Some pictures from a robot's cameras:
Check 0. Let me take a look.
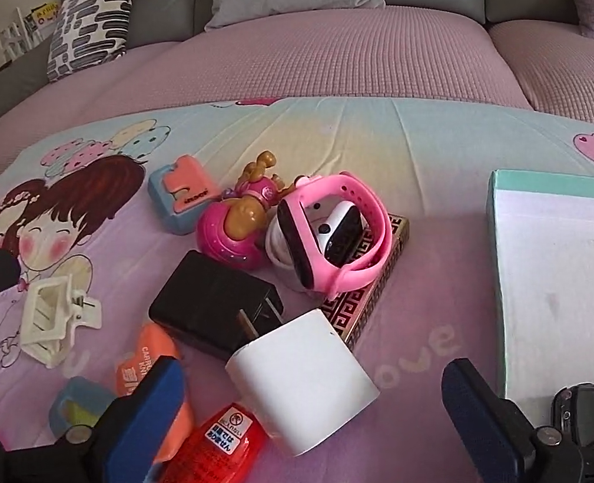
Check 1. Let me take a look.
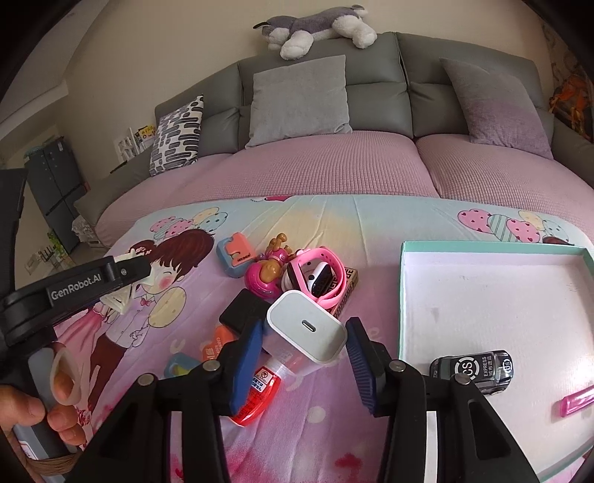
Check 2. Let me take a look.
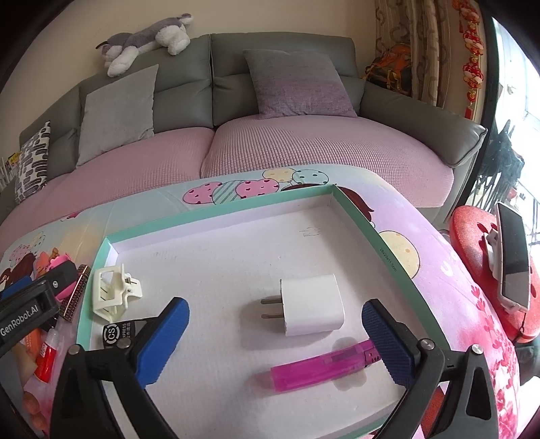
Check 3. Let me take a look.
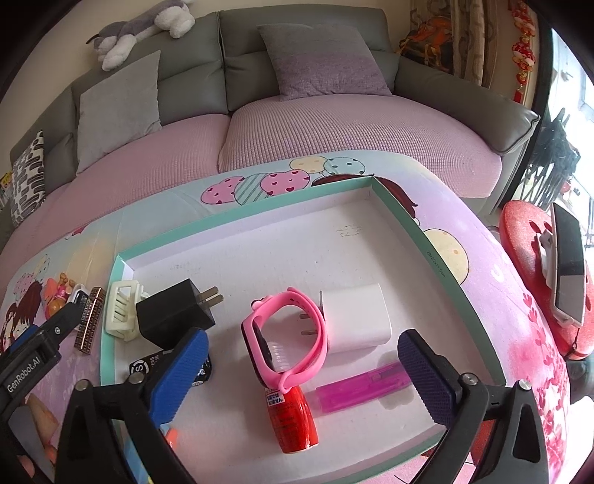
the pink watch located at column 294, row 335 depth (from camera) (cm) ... 16.1
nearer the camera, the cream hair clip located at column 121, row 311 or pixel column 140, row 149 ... cream hair clip located at column 121, row 311
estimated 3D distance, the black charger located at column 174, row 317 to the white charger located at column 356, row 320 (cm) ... 12.2
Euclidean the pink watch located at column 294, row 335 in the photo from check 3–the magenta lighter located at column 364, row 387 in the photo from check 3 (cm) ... 6.3
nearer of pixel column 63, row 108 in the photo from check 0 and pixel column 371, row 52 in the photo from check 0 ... pixel column 371, row 52 in the photo from check 0
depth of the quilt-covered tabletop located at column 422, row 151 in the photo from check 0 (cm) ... 24.1
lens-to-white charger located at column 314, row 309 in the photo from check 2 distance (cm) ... 13.3
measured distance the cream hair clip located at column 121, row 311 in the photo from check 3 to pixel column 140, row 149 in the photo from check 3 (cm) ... 56.9
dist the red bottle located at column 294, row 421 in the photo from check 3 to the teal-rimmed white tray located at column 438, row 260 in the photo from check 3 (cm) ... 15.6
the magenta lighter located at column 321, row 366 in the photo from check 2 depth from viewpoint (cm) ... 12.0
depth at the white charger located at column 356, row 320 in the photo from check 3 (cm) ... 13.7
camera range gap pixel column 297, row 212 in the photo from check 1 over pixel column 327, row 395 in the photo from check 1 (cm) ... 18.9
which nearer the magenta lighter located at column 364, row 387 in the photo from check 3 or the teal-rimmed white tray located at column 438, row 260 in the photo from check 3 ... magenta lighter
